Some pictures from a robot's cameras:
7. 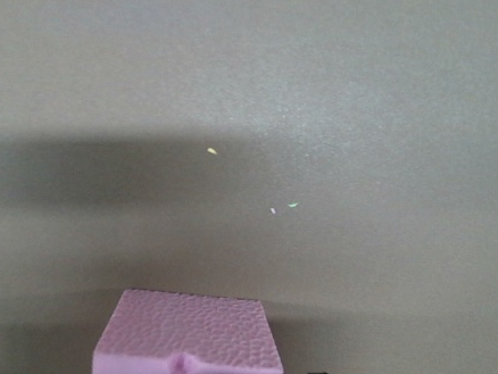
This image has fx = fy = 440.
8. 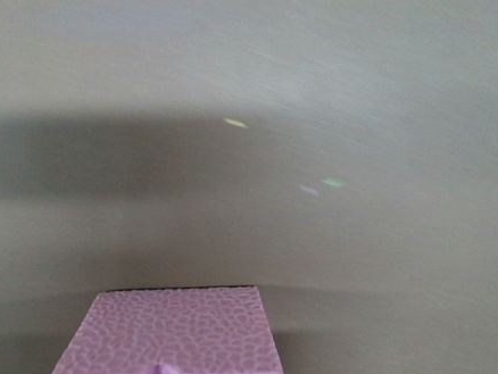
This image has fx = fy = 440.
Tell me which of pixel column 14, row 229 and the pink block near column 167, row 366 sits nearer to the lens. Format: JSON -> {"estimate": "pink block near column 167, row 366"}
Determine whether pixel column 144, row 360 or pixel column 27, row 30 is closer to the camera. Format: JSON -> {"estimate": "pixel column 144, row 360"}
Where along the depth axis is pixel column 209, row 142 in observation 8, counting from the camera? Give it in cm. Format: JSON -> {"estimate_cm": 16.0}
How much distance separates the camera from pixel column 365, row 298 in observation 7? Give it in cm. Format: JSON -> {"estimate_cm": 19.9}
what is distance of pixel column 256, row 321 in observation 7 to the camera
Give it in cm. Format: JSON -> {"estimate_cm": 17.1}
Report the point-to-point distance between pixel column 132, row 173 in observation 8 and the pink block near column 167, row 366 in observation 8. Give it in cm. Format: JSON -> {"estimate_cm": 7.5}
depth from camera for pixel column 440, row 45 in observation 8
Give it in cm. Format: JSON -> {"estimate_cm": 16.4}
